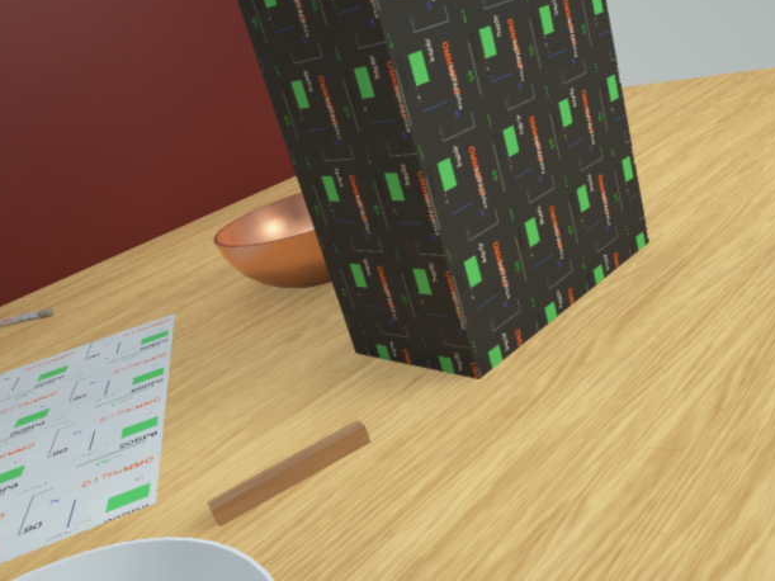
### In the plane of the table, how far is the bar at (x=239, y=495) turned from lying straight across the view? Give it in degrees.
approximately 29°

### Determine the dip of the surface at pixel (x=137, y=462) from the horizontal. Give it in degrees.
approximately 0°

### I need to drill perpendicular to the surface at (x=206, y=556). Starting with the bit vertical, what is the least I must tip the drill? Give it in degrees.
approximately 58°

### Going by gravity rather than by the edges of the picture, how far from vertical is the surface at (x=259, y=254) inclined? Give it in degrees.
approximately 10°

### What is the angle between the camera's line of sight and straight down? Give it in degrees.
approximately 70°

